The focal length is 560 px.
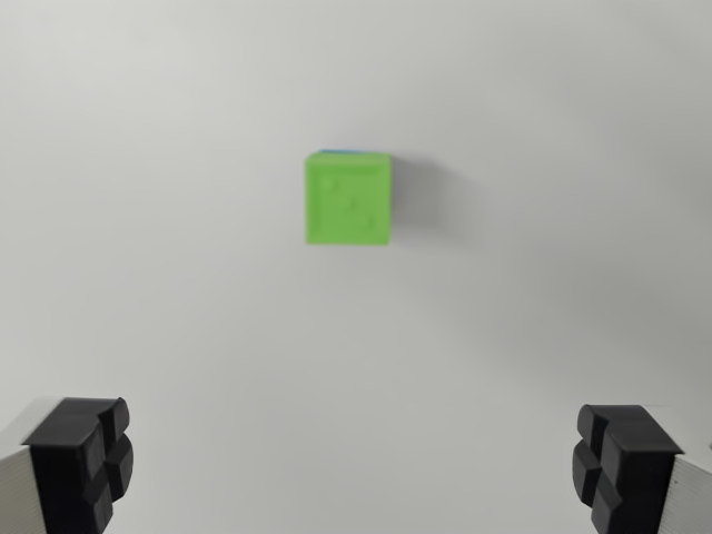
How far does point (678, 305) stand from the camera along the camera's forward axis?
483 millimetres

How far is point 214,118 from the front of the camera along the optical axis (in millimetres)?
437

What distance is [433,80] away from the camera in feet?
1.42

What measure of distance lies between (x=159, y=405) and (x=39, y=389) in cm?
10.5

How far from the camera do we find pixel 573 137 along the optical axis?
0.44 m

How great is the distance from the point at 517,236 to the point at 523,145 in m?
0.07

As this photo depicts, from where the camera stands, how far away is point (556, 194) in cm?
45.6

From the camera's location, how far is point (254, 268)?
1.544ft

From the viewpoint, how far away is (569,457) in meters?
0.52

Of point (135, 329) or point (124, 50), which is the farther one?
point (135, 329)

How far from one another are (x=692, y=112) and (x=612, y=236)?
0.11 meters

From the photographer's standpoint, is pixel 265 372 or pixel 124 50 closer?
pixel 124 50

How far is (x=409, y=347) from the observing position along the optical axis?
491 millimetres

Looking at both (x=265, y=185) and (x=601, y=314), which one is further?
(x=601, y=314)

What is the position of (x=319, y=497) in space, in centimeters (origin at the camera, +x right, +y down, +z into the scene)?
(-4.3, 21.5, 53.2)

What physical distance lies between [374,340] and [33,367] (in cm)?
29.7

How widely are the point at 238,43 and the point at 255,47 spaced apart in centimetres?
1.2

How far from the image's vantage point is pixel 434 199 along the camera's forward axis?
0.46 m

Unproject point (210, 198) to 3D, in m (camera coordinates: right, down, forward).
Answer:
(-0.124, -0.057, 0.454)

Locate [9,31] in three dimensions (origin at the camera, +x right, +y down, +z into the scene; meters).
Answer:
(-0.263, -0.175, 0.418)

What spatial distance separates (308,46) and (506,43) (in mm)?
148
